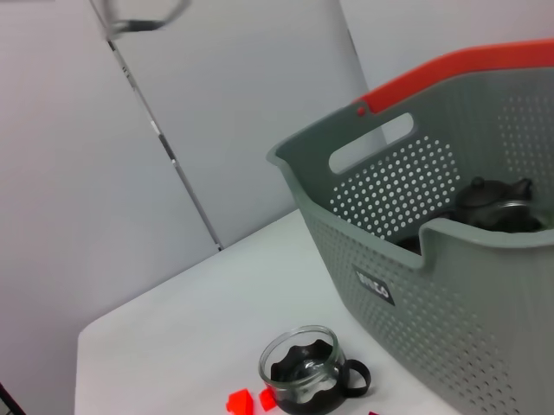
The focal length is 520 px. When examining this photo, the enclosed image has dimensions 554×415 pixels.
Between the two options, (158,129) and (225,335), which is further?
(158,129)

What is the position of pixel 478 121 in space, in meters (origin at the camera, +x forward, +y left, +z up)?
(0.580, -0.215, 0.098)

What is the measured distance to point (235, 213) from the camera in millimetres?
835

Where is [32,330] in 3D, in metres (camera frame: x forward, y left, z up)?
(0.782, 0.369, -0.178)

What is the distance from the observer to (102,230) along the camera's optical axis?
76.8cm

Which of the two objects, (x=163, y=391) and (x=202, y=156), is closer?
(x=163, y=391)

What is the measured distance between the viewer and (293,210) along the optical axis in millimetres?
869

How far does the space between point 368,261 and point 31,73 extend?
1.724 feet

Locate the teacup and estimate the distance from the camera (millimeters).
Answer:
(305,373), 482 millimeters

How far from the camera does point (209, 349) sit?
2.001 ft

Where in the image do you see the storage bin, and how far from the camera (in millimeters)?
(451, 293), 305 millimeters

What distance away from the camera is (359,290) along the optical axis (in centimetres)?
46.0

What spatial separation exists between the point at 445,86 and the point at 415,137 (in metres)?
0.06

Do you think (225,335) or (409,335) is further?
(225,335)

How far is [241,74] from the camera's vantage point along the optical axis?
2.545 feet

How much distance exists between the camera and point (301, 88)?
0.82 m

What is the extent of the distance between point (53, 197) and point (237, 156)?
26.8cm

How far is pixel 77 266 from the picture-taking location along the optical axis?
772 mm

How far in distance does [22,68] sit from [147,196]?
9.09 inches
